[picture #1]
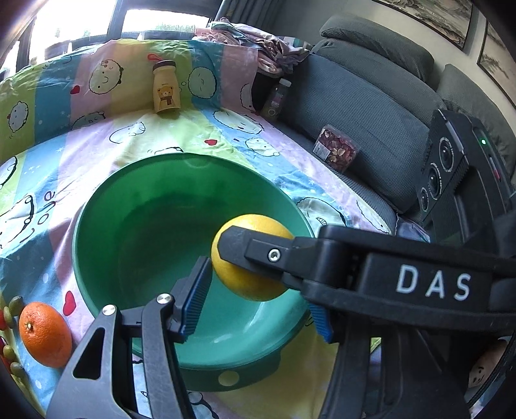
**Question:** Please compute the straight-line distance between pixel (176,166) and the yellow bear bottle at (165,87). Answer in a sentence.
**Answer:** The distance is about 32.1 centimeters.

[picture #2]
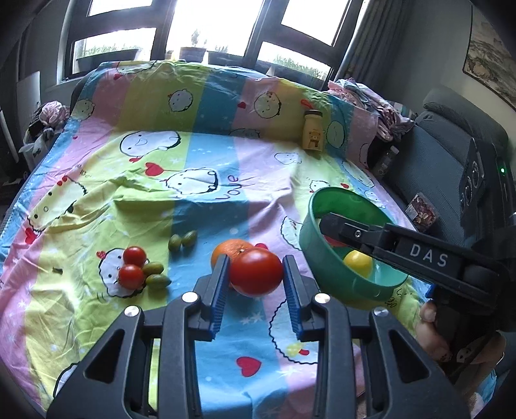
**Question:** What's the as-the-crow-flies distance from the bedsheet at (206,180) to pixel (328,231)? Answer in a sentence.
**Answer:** I'd say 27.4 centimeters.

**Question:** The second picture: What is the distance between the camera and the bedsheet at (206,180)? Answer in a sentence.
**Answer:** The depth is 36.2 centimeters.

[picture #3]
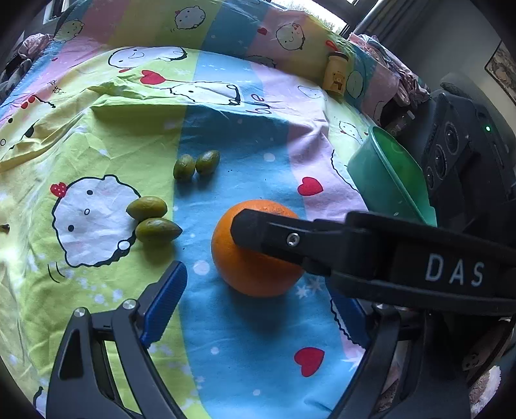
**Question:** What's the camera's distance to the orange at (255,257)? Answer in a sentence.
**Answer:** Its depth is about 9.9 centimeters.

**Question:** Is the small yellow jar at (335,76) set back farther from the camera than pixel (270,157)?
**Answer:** Yep

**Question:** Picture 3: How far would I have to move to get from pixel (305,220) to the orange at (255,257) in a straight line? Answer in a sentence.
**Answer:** The distance is about 3.5 centimeters.

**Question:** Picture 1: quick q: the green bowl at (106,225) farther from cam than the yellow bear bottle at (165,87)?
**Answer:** Nope

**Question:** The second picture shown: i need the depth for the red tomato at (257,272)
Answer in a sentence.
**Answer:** I'd say 11.2 centimeters.

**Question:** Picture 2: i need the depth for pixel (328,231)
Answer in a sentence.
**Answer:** Pixel (328,231) sits about 14.5 centimeters away.

